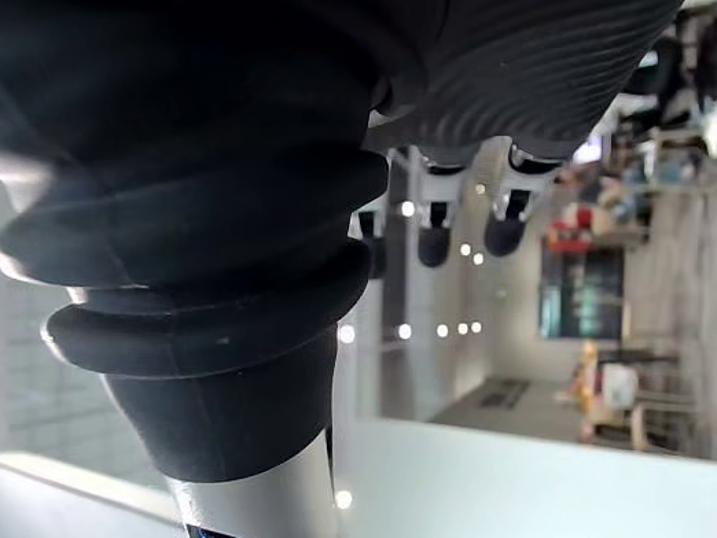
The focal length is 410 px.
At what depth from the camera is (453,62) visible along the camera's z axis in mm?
66

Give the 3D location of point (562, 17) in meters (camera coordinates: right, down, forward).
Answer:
(0.030, -0.037, 0.061)

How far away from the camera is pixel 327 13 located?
0.158 feet

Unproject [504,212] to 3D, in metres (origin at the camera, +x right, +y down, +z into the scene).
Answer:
(0.061, -0.024, 0.170)

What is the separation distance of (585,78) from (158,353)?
0.280ft

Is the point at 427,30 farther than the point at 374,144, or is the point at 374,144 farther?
the point at 374,144

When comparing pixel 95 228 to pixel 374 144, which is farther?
pixel 374 144

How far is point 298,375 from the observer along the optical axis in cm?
6.9

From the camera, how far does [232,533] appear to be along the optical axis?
7.7 cm

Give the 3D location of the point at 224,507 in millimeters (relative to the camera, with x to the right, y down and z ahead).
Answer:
(-24, 43, 74)

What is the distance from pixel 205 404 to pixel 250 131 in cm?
4.1

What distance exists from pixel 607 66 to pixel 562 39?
1.5 cm

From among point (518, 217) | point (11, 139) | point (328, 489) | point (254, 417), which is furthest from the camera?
point (518, 217)

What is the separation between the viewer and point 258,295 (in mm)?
59

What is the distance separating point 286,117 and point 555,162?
0.11 metres

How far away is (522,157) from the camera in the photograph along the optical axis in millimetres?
134

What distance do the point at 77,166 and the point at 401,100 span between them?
1.87 inches

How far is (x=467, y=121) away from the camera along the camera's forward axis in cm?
8.1

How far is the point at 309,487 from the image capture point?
81mm

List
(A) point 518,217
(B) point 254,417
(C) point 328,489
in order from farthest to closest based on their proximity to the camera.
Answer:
1. (A) point 518,217
2. (C) point 328,489
3. (B) point 254,417

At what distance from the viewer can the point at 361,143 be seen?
62 millimetres

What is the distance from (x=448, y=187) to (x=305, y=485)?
0.359 ft

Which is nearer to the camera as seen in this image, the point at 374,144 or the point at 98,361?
the point at 98,361
